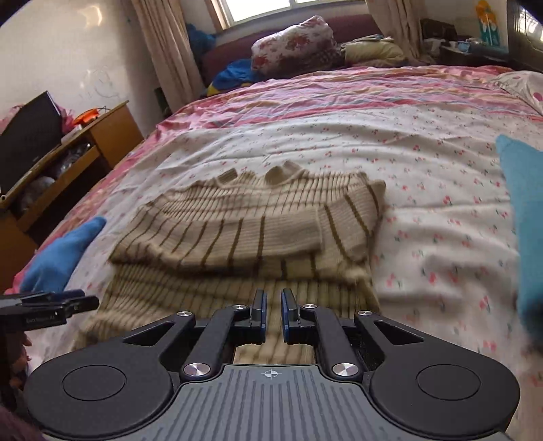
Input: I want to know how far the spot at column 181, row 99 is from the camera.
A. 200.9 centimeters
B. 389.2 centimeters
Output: A
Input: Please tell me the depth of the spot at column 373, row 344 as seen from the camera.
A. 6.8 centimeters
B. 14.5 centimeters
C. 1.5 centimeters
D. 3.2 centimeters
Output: A
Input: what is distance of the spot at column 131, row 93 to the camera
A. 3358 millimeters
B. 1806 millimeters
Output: B
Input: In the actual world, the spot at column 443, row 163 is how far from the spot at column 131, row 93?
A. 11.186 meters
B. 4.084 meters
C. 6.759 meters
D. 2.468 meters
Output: D
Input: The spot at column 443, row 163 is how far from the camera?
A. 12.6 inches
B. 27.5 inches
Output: A
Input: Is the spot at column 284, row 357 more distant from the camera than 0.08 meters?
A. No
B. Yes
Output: B
